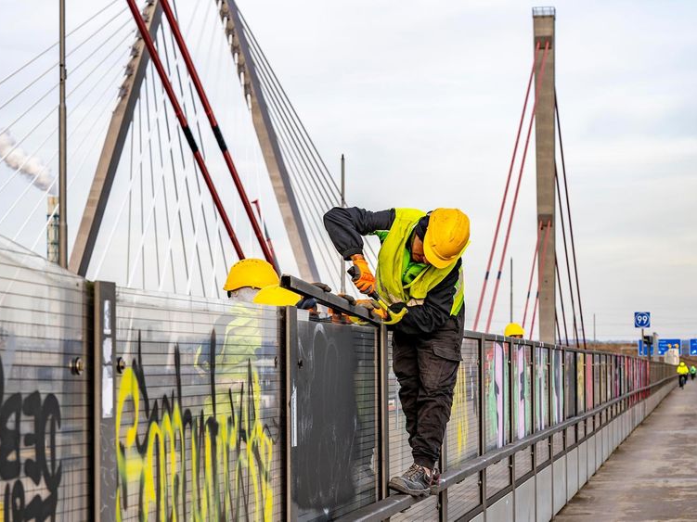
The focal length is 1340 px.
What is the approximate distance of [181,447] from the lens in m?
4.21

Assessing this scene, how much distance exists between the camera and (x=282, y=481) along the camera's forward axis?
17.6ft

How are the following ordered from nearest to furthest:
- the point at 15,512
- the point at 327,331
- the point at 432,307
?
the point at 15,512, the point at 327,331, the point at 432,307

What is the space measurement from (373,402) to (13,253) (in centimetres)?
432

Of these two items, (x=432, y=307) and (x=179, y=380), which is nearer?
(x=179, y=380)

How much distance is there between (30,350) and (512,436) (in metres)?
9.13

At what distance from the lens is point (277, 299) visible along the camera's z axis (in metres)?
7.36

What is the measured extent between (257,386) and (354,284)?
2.48 m

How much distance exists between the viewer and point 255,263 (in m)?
8.83

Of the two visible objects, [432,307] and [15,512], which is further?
[432,307]

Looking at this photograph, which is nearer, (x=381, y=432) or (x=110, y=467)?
(x=110, y=467)

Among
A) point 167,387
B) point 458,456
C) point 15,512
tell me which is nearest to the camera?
point 15,512

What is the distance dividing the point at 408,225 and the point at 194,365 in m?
3.27

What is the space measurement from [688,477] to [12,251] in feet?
58.0

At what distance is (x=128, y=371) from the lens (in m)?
3.77

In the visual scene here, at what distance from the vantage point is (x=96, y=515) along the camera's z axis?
351cm

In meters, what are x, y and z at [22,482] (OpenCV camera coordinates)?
(-0.77, 0.52, 3.14)

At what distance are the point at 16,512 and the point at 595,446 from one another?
61.0 feet

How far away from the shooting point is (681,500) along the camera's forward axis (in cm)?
1632

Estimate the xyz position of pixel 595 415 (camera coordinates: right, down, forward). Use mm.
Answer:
(3863, 2425, 20944)

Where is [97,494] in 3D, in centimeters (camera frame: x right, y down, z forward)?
(-66, 62, 352)

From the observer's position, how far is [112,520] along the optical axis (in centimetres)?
364

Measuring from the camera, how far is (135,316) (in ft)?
12.6
